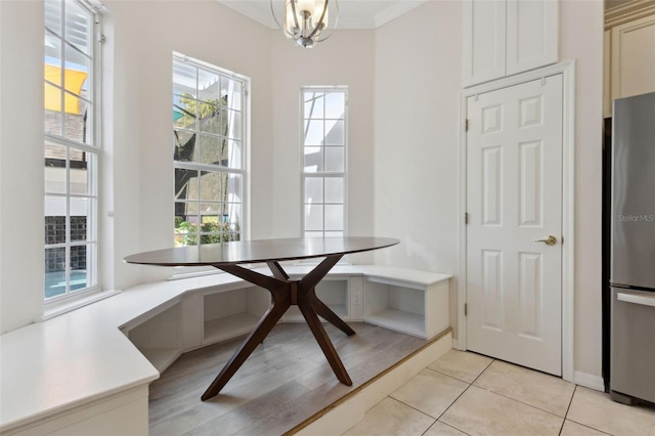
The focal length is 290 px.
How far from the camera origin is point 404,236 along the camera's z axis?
121 inches

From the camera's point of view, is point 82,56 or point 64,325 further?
point 82,56

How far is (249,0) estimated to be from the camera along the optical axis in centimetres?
299

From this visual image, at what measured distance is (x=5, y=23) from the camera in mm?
1466

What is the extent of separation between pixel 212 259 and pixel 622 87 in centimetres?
296

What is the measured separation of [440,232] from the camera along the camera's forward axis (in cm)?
280

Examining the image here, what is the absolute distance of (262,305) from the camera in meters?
2.88

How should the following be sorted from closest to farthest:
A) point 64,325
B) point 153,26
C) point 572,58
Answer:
point 64,325, point 572,58, point 153,26

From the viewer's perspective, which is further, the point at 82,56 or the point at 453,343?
the point at 453,343

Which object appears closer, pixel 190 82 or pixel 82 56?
pixel 82 56

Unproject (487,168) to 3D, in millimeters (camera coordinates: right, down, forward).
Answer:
(1368, -424, 2498)

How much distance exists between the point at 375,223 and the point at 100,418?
2.73 m

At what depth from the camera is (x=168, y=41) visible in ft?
8.60

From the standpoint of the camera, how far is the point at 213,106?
3.02m

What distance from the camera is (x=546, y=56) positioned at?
7.15 ft

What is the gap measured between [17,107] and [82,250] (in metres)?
1.01

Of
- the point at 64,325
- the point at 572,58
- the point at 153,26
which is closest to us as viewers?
the point at 64,325

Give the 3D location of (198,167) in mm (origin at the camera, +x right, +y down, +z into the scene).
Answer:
(-1272, -498, 2873)

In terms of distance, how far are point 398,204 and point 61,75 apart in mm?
2891

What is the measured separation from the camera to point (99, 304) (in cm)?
199

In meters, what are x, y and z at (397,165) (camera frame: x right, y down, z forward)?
(0.74, -0.56, 3.10)

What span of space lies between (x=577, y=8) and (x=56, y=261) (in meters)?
3.98

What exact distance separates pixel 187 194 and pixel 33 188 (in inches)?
49.3
